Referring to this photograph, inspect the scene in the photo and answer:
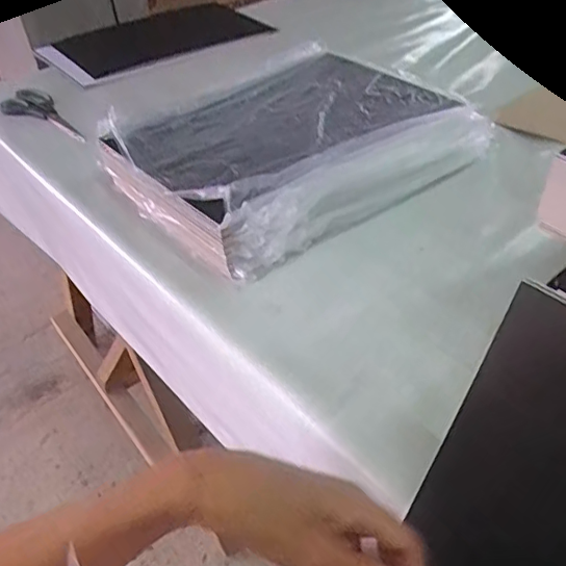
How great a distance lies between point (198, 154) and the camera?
2.080ft

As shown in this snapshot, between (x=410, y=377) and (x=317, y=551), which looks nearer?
(x=317, y=551)

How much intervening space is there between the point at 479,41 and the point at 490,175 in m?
0.40

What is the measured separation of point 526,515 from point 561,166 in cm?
24.1

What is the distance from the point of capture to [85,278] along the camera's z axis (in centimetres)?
119.5

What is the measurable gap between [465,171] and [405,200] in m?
0.10

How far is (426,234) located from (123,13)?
2.618 feet

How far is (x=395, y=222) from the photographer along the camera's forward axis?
2.094ft

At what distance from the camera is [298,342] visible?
52.3cm

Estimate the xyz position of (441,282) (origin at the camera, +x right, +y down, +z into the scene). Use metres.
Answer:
(0.151, 0.000, 0.566)

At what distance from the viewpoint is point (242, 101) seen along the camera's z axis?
2.306 ft

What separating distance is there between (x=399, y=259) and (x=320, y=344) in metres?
0.13

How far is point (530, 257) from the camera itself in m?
0.58

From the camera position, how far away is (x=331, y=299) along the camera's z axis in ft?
1.84

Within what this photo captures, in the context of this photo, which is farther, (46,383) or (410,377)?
(46,383)

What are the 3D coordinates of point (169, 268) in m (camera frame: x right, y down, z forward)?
(-0.125, -0.015, 0.653)

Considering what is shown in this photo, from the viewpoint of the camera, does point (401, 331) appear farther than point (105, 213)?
No

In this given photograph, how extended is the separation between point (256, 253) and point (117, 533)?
12.47 inches

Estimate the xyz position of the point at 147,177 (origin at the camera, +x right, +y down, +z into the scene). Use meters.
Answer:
(-0.141, -0.110, 0.619)

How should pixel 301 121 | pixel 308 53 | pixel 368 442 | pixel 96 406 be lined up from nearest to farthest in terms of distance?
pixel 368 442
pixel 301 121
pixel 308 53
pixel 96 406

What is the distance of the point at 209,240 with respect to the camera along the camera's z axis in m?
0.59

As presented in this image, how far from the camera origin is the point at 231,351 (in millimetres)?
544

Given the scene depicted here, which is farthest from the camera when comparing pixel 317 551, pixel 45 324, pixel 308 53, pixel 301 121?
pixel 45 324
